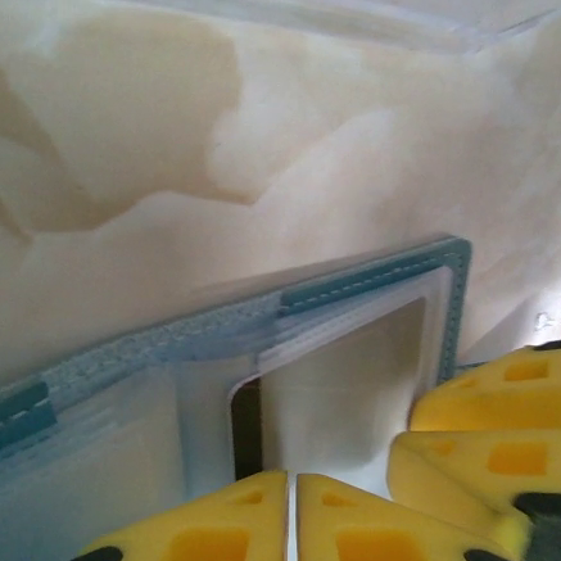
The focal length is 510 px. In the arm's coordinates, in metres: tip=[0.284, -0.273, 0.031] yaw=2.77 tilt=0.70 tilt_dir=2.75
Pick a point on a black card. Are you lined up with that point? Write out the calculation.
Black card: at (247, 430)
Spot straight below the gripper: (253, 459)
Gap right in the picture ~ -0.001 m
Gap up in the picture ~ 0.008 m
Picture right, in the arm's axes = (cos(yaw), sin(yaw)) = (cos(2.77), sin(2.77)) = (-0.932, 0.363)
Picture up, in the arm's axes = (-sin(yaw), cos(yaw)) = (-0.363, -0.932)
Move = gap right * picture right + gap up * picture up = -0.001 * (-0.932, 0.363) + 0.008 * (-0.363, -0.932) = (-0.002, -0.008) m
Goal = tip + move = (0.284, -0.273) + (-0.002, -0.008) = (0.282, -0.281) m
Distance to move = sqrt((-0.002)**2 + (-0.008)**2) = 0.008 m
Lined up (within 0.02 m)? 0.008 < 0.02, so yes
